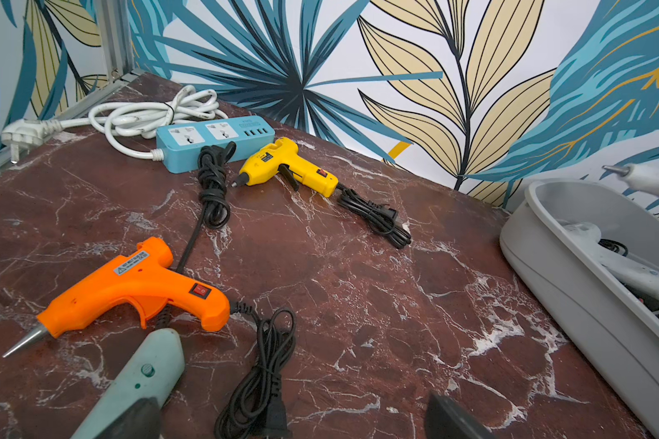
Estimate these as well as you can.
To be in line with the orange glue gun at (135, 290), the fingertips should slide 125 millimetres left.
The approach depth from the fingertips to the orange glue gun at (135, 290) is about 124 millimetres.
